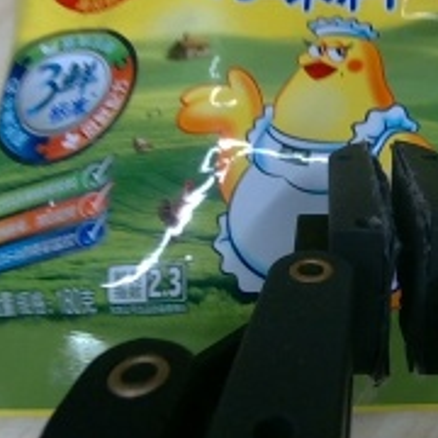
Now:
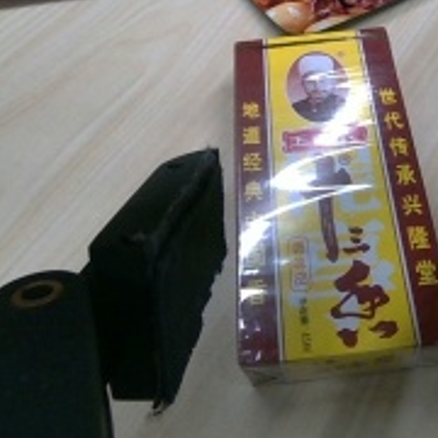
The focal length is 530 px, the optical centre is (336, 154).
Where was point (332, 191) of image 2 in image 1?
out of view
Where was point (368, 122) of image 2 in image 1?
out of view
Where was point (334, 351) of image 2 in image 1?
out of view
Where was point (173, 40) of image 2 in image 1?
out of view
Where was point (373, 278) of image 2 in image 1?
out of view
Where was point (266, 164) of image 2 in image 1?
out of view
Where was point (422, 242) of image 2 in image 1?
out of view
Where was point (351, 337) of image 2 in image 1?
out of view
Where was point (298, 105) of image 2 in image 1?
out of view
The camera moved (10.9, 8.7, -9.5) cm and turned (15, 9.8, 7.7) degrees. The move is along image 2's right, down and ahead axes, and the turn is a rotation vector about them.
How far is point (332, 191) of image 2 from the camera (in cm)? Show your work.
In image 1: out of view, so can't triangulate
Depth ≈ 16.2 cm
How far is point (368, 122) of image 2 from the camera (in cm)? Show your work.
In image 1: out of view, so can't triangulate
Depth ≈ 17.6 cm
